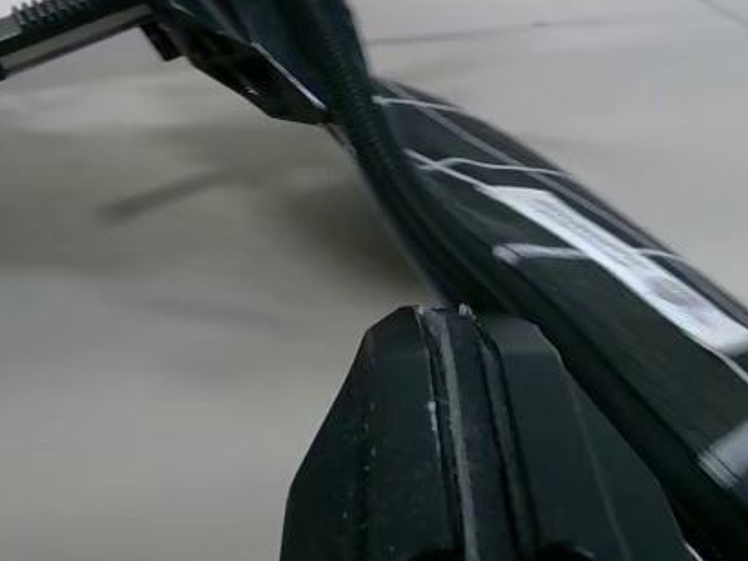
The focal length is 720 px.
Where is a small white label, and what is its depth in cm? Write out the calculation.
Pixel: (676, 300)
Edge pixels: (512, 187), (746, 350)
Apparent span = sqrt((746 - 512)^2 + (350 - 187)^2) = 285 px
Real span ≈ 4.8 cm
Depth = focal length * real span / apparent span = 720 * 4.8 / 285 = 12.1 cm
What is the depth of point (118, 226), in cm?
22.1
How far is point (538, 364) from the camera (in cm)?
7.2
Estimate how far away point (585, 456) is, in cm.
6.4
